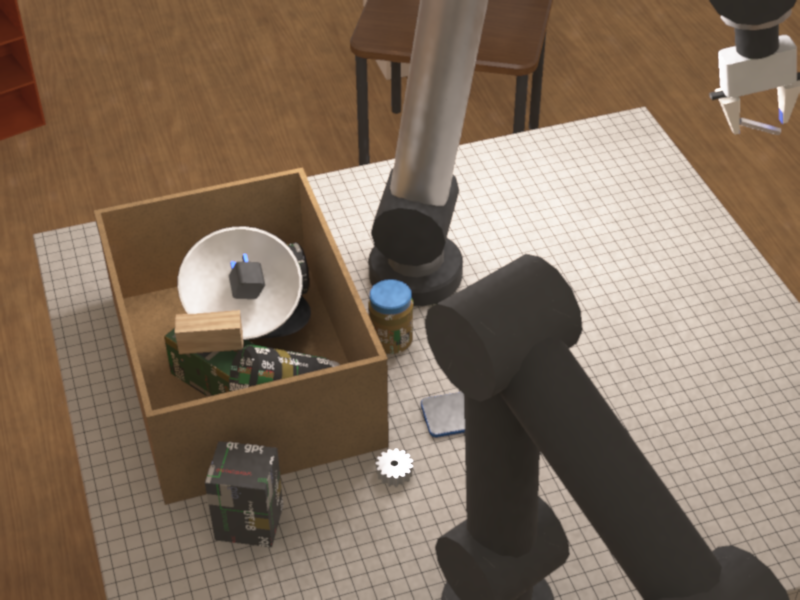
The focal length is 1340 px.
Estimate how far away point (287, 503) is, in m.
1.710
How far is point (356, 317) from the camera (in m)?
1.750
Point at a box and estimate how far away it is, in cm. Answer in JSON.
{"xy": [244, 494], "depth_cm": 159.3}
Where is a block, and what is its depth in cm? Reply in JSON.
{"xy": [209, 332], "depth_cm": 172.3}
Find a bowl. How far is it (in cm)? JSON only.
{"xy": [214, 283], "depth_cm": 184.4}
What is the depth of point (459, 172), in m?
2.194
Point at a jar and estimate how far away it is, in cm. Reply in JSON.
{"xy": [392, 315], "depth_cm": 184.3}
